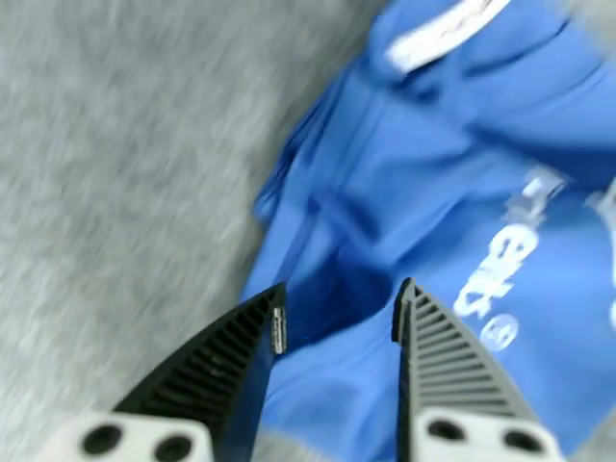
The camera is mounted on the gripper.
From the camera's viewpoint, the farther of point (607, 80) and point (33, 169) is point (33, 169).
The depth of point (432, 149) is 166 mm.
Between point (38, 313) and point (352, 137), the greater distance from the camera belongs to point (38, 313).
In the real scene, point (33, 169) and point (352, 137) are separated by 139 mm, point to point.
